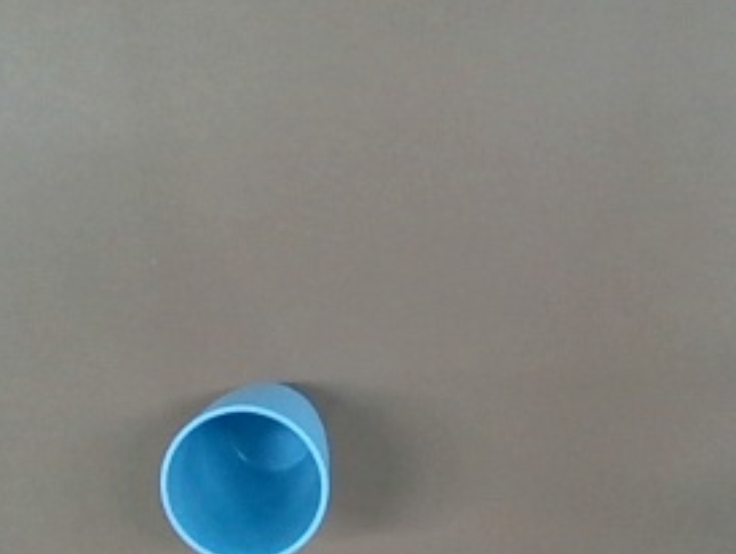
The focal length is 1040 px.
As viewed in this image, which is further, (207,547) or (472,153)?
(472,153)

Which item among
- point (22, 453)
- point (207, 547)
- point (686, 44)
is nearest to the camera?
point (207, 547)

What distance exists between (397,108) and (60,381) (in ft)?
0.797

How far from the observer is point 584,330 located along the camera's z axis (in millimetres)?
573

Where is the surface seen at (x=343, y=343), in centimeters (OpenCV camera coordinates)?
(-1.3, 3.8, 57.9)

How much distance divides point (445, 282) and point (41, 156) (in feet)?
0.758

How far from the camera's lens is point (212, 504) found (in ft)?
1.718

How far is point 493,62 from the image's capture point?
1.833ft

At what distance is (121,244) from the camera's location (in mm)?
576

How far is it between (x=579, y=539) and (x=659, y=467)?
6.2 cm

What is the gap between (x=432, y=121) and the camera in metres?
0.563

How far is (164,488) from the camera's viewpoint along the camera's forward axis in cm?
48.0

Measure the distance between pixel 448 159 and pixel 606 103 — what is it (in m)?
0.089

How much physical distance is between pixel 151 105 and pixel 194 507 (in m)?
0.217

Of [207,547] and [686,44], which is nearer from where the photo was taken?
[207,547]

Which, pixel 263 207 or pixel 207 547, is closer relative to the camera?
pixel 207 547

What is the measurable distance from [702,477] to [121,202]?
0.360m

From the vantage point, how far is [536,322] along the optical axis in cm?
57.3

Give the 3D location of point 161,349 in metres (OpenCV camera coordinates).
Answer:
(-0.116, 0.041, 0.582)

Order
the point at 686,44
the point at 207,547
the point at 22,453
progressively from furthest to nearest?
the point at 22,453, the point at 686,44, the point at 207,547

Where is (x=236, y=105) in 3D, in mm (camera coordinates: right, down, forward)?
(-70, -91, 566)

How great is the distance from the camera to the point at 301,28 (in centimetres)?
56.0

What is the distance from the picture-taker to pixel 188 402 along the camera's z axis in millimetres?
585
